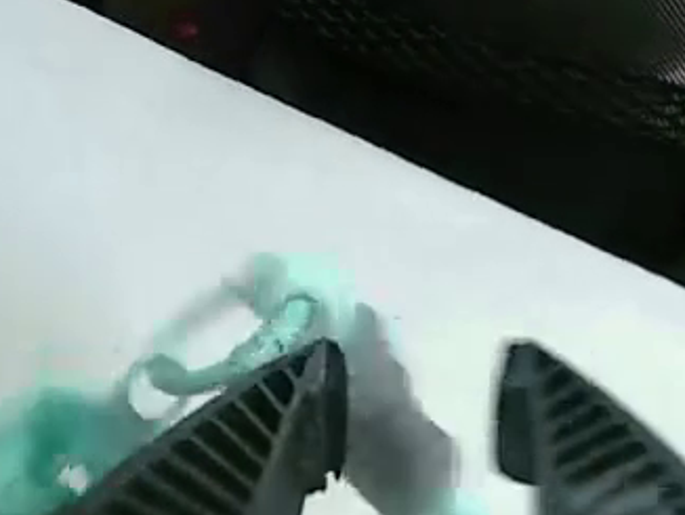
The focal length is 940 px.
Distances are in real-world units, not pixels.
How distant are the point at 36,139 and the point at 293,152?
10.5 centimetres

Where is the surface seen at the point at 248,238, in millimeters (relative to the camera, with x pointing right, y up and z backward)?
(-38, 8, -391)

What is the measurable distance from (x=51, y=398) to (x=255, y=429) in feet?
0.804

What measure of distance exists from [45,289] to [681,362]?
26.3cm

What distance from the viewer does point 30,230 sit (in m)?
0.373

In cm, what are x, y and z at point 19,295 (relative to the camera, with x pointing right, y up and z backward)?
(-11.8, -1.4, -35.9)

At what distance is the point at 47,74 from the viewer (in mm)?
411

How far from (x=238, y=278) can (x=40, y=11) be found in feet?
0.514

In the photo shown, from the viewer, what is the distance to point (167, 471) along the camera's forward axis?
4.23 inches

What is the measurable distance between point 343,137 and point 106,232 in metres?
0.114

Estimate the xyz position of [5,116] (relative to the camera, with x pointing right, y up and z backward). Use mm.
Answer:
(-137, 58, -397)

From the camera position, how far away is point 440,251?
16.00 inches

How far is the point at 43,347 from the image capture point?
35.1 centimetres

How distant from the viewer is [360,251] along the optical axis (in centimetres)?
39.8

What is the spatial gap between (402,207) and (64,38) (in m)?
0.166

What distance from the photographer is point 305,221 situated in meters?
0.400

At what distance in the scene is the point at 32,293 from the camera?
1.182 ft

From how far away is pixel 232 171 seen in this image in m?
0.405
